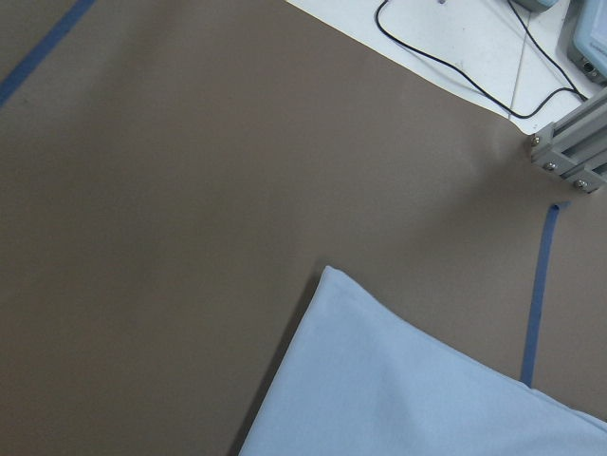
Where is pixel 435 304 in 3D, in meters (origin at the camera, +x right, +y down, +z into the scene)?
(0.094, 0.053, 0.314)

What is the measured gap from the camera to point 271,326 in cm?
27.5

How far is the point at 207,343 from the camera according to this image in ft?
0.85

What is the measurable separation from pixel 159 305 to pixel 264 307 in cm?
6.3

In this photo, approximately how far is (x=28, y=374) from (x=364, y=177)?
24.5cm

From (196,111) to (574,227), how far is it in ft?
1.07

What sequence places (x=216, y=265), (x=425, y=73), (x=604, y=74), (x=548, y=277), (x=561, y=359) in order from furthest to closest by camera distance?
(x=604, y=74) → (x=425, y=73) → (x=548, y=277) → (x=561, y=359) → (x=216, y=265)

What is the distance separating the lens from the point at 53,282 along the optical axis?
0.812 ft

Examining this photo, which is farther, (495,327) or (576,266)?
(576,266)

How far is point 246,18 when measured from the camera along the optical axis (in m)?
0.35

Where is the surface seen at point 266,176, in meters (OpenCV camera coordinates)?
(-0.027, -0.038, 0.310)

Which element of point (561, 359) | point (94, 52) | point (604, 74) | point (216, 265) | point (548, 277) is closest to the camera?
point (216, 265)

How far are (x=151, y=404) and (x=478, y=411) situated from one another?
20.9cm

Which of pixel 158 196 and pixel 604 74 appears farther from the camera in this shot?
pixel 604 74

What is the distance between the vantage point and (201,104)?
0.31 metres

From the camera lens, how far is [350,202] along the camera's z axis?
1.057 ft

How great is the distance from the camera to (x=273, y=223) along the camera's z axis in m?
0.30

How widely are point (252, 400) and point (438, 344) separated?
0.435ft

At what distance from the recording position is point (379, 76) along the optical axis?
0.37m

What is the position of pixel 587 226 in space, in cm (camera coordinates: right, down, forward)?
(24.7, -0.3, 38.4)

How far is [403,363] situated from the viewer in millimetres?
291

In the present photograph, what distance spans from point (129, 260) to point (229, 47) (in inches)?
7.13

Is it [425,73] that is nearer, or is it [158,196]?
[158,196]
